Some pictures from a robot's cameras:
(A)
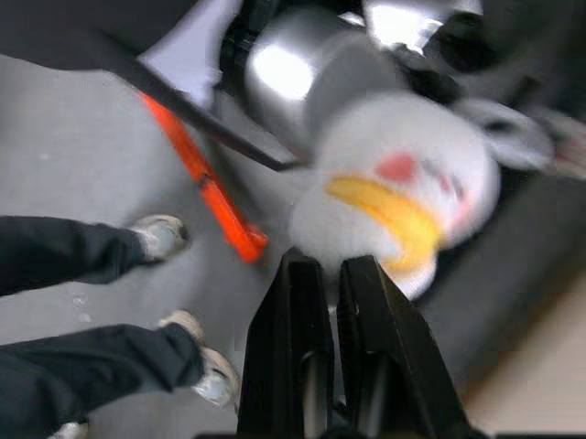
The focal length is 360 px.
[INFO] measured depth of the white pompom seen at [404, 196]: 9 cm.
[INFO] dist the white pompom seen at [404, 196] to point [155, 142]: 84 cm.
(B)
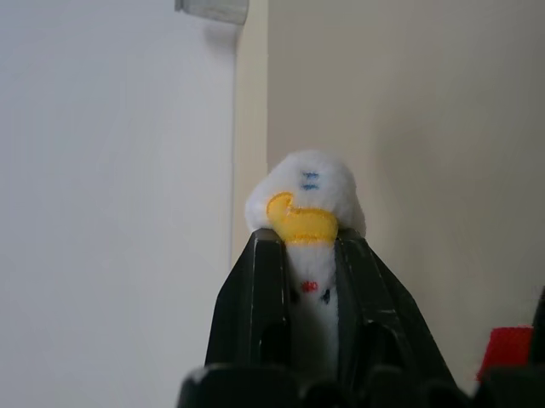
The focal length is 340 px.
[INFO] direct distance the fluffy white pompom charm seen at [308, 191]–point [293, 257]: 2 cm.
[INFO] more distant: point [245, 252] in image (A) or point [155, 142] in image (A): Point [155, 142] in image (A).
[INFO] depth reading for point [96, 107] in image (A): 86 cm.
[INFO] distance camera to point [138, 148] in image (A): 85 cm.
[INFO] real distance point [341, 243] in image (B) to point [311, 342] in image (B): 2 cm.
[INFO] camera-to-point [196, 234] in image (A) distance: 82 cm.
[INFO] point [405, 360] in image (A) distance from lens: 6 cm.
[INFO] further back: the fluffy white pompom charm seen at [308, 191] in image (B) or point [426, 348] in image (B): The fluffy white pompom charm seen at [308, 191] in image (B).
